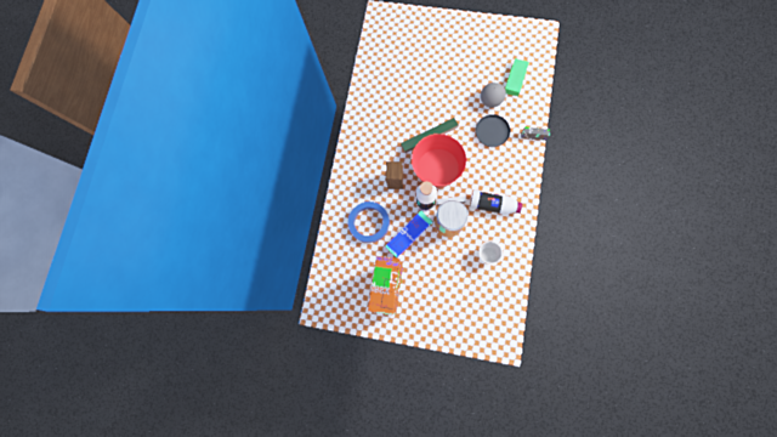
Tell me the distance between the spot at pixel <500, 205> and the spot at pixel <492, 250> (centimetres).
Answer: 11.6 cm
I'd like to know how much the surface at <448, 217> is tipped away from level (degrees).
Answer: 0°
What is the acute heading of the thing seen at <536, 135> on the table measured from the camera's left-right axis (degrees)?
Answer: 9°
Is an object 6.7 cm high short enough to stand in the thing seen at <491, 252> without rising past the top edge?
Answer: no
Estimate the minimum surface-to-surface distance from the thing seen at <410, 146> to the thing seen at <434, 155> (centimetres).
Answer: 1.9 cm
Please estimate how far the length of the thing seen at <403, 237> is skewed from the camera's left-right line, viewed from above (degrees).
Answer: 45°
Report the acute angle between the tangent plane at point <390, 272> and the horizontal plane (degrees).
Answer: 1°
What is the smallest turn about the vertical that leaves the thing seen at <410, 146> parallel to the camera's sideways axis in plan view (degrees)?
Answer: 26°
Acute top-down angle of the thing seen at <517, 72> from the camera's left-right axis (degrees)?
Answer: 71°
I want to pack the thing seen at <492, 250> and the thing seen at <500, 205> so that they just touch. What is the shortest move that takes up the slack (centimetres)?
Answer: 8.2 cm
